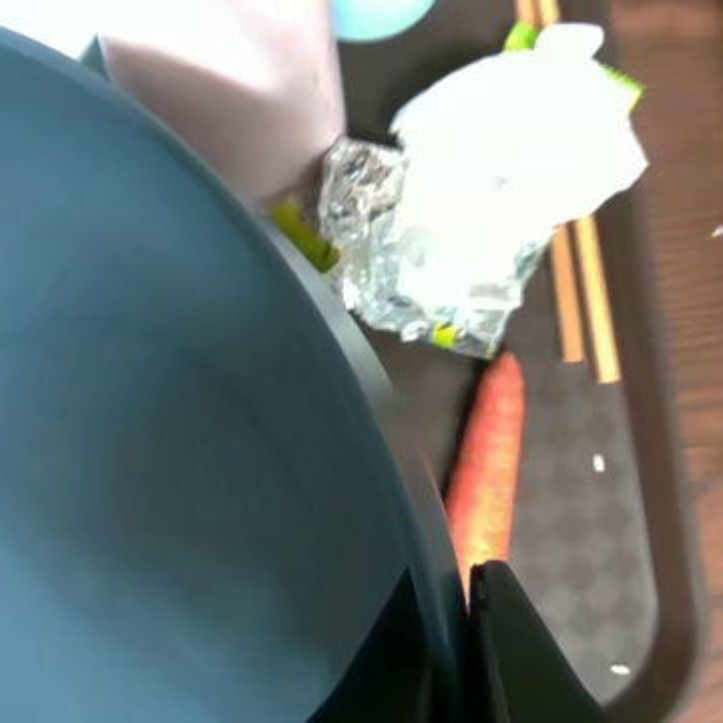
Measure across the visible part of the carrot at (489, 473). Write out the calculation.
Real size ≈ 2.3 cm
Edges: (454, 469), (517, 477)
Size in pixels = sqrt((517 - 454)^2 + (477 - 469)^2) = 64 px
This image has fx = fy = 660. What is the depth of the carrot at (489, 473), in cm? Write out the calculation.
Depth = focal length * real size / size in pixels = 660 * 2.3 / 64 = 23.7 cm
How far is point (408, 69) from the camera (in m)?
0.259
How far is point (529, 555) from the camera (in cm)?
24.7
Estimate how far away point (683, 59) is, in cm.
29.1
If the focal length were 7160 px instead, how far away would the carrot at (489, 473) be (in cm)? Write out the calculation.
Depth = focal length * real size / size in pixels = 7160 * 2.3 / 64 = 257.3 cm
